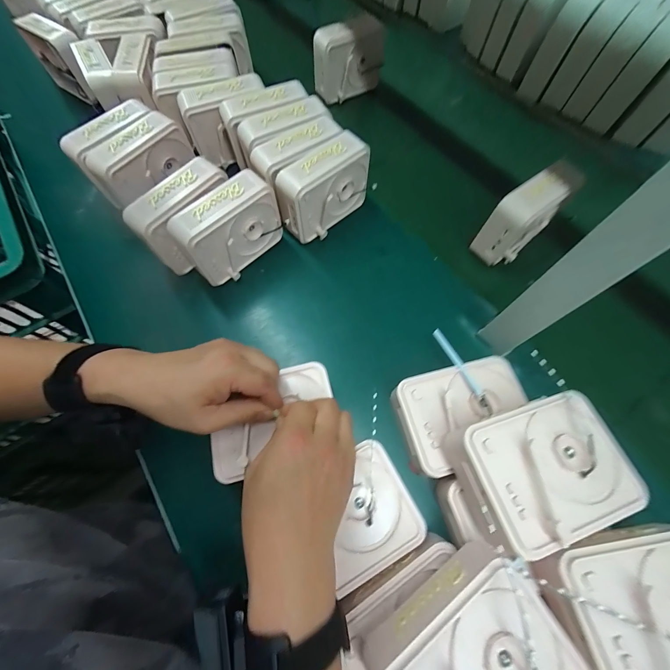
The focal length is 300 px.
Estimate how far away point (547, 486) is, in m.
0.23
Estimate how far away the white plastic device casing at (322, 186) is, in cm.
40.9
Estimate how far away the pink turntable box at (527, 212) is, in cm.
40.1
